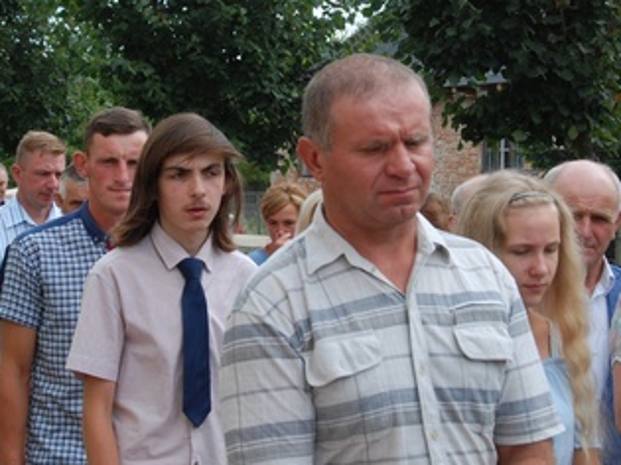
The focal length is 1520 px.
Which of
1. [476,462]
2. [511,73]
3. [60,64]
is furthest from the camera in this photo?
[60,64]

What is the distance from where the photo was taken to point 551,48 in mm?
10365

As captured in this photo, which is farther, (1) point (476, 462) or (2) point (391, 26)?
(2) point (391, 26)

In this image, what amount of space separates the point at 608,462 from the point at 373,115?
2.14 metres

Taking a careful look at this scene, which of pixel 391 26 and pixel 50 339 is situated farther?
pixel 391 26

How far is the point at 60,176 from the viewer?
8963mm

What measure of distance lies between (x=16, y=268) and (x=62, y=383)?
16.5 inches

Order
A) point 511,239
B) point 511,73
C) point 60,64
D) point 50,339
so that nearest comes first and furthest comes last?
point 511,239, point 50,339, point 511,73, point 60,64

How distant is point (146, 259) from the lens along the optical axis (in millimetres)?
4563

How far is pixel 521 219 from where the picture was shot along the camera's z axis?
425 centimetres

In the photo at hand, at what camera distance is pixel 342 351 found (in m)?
3.04

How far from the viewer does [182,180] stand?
179 inches

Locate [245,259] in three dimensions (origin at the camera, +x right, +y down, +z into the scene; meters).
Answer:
(-0.20, 0.08, 4.76)

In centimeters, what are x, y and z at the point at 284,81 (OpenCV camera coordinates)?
(-25, -145, 1457)

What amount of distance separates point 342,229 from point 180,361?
1409mm

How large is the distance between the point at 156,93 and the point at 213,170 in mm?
9451

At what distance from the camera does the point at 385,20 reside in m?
10.9

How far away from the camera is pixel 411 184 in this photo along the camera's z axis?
3102mm

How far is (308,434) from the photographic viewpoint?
304 cm

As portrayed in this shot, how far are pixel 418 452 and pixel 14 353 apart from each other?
242cm

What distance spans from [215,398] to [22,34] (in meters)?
16.2

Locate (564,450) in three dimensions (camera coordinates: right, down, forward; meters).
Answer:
(0.68, 0.58, 4.09)

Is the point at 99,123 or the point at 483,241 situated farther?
the point at 99,123
